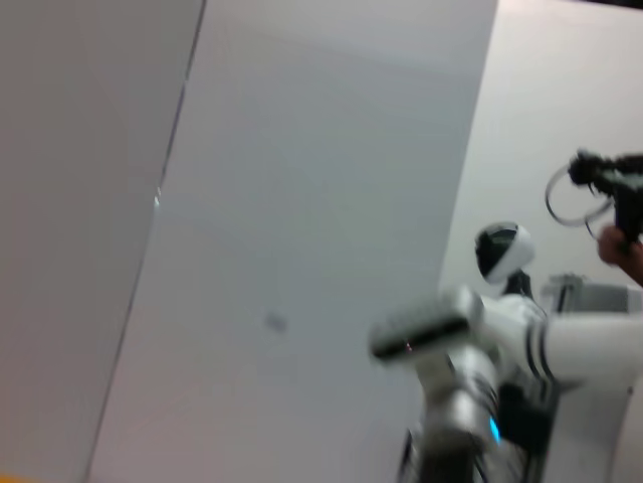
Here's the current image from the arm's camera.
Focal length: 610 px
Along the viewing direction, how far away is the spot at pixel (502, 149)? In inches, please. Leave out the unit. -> 95.0
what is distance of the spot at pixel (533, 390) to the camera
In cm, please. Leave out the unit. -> 184.6
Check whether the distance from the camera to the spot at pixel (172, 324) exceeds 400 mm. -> yes
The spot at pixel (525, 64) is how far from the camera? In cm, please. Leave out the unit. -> 243.4
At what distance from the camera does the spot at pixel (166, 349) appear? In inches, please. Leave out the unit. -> 32.3
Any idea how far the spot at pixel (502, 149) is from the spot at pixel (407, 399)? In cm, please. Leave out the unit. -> 181.0
